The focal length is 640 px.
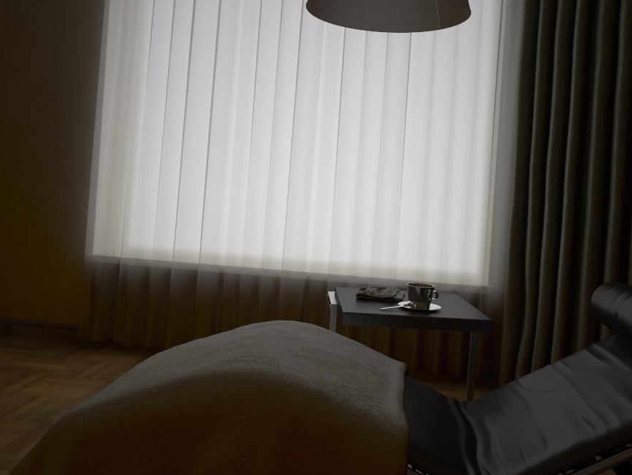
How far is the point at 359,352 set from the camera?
1842 millimetres

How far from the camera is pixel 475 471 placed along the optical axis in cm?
143

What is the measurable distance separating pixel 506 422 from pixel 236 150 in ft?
6.67

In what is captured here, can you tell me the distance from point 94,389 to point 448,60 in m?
2.21

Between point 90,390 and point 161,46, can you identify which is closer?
point 90,390

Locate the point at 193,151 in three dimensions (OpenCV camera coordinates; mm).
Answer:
(-630, -439, 3288)

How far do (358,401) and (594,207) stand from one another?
65.7 inches

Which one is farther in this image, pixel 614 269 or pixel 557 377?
pixel 614 269

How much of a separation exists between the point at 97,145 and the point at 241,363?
2.23 metres

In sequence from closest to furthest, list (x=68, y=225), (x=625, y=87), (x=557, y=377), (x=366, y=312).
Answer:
(x=557, y=377) < (x=366, y=312) < (x=625, y=87) < (x=68, y=225)

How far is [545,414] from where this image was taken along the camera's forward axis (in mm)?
1590

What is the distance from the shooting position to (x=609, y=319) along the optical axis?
1.70 meters

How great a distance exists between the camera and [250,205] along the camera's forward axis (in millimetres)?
3250

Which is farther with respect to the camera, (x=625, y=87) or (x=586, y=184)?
(x=586, y=184)

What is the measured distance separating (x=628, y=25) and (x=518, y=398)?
1673 millimetres

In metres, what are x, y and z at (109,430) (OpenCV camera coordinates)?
(-0.45, 0.42, 1.45)

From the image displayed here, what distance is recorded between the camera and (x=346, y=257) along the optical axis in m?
3.24

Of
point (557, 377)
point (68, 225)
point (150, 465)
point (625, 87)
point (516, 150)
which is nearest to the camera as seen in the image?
point (150, 465)

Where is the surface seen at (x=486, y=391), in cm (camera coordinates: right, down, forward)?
(81, 73, 310)

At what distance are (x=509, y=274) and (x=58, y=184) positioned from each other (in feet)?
7.83

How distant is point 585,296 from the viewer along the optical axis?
268cm

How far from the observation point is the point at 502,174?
10.1ft

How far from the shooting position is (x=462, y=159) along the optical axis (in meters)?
3.13
